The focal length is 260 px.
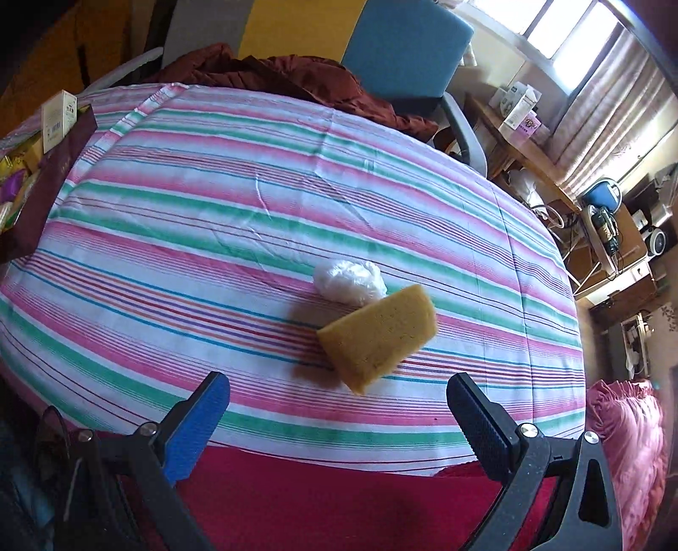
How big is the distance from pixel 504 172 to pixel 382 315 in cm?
94.3

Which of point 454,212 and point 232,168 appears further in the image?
point 454,212

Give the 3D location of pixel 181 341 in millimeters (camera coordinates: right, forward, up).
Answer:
(-120, 173, -34)

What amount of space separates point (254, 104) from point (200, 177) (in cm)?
19.8

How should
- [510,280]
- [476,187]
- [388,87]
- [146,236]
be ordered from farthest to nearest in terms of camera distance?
1. [388,87]
2. [476,187]
3. [510,280]
4. [146,236]

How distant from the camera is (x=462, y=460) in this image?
0.189 meters

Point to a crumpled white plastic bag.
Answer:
[350, 280]

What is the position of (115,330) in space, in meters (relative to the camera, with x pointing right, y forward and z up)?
(-0.184, 0.156, -0.027)

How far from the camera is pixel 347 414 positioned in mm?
186

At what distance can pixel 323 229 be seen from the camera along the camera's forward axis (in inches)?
9.92

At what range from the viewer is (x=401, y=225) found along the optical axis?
28.6 cm

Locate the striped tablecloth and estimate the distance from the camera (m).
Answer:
[254,199], 0.245 m

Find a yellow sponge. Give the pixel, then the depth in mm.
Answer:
[378,335], 173 mm

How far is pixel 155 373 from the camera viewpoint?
0.157m

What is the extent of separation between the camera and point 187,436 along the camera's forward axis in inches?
2.67

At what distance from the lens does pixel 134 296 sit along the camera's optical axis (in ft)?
0.566

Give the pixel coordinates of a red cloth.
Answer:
[339,500]

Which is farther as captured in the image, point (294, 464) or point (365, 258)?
point (365, 258)

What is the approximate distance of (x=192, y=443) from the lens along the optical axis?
6.9 centimetres

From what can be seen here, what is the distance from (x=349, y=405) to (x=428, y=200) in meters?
0.277

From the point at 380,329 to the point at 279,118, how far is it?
0.341m
